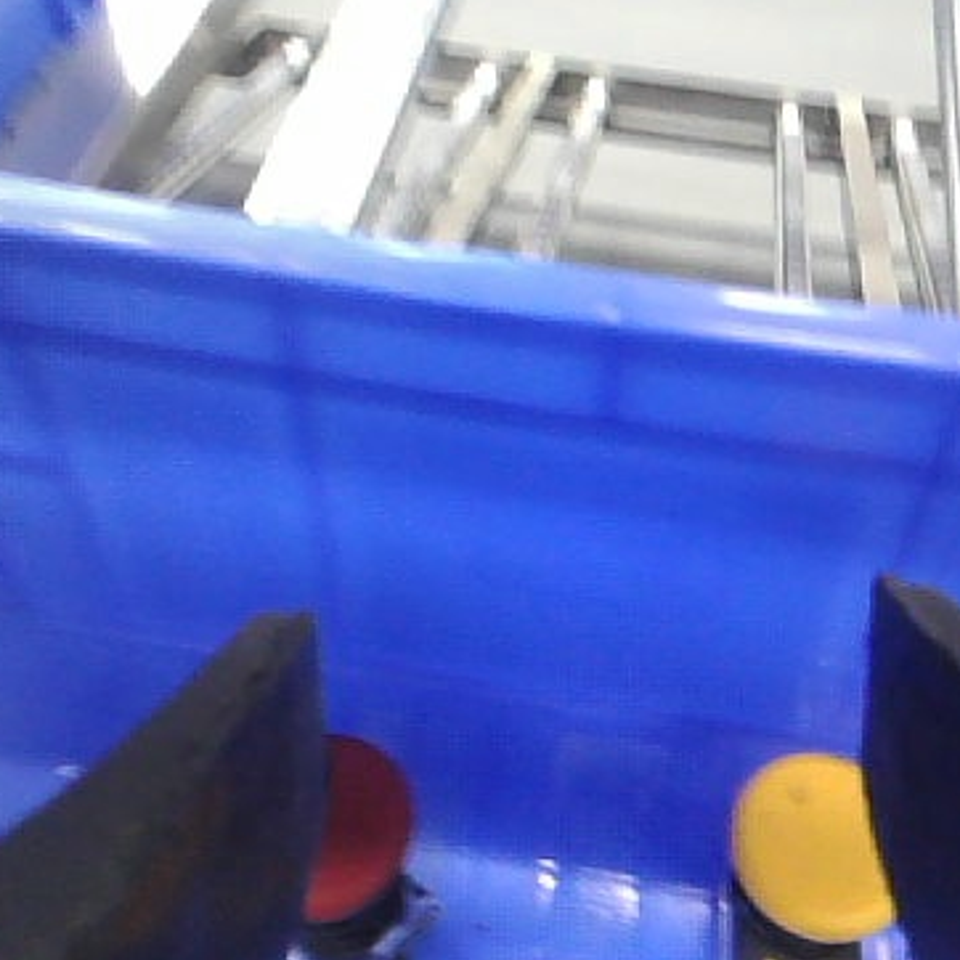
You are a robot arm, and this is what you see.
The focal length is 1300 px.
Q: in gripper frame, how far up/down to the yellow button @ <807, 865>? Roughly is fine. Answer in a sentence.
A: The up/down move of the end effector in its own frame that lines it up with the yellow button @ <807, 865> is 12 centimeters down.
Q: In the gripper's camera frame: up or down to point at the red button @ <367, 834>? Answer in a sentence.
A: For pointing at the red button @ <367, 834>, the required shift in the wrist image is down.
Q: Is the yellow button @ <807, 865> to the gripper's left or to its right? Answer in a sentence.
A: Relative to the end effector, the yellow button @ <807, 865> falls on the right.
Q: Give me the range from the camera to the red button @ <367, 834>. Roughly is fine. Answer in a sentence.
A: The depth of the red button @ <367, 834> is 27 centimeters.
